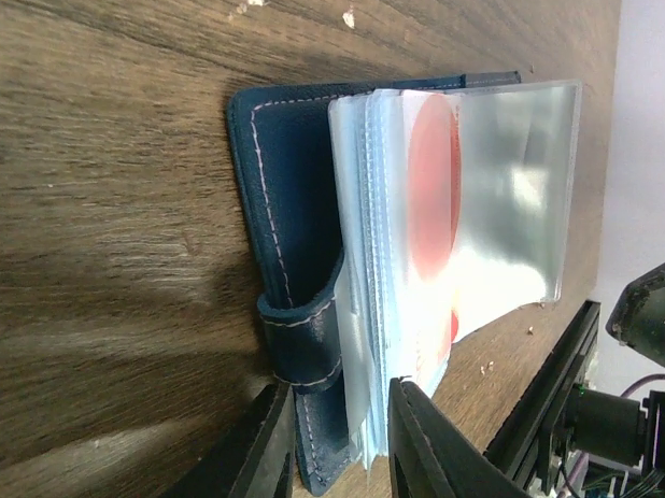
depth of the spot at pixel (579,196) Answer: That's 43.2 cm.
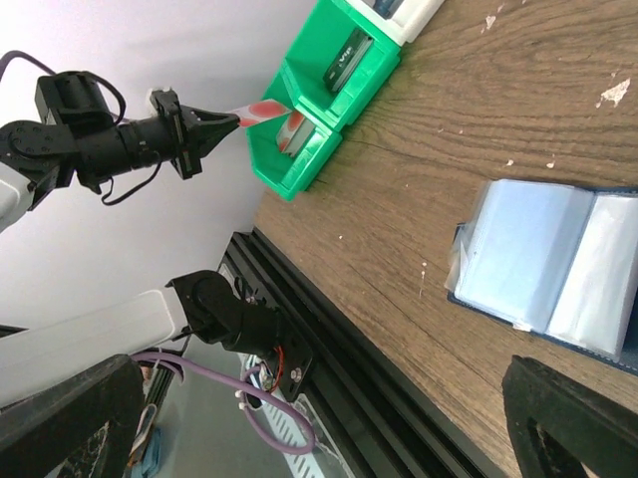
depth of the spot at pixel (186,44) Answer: That's 63.3 cm.
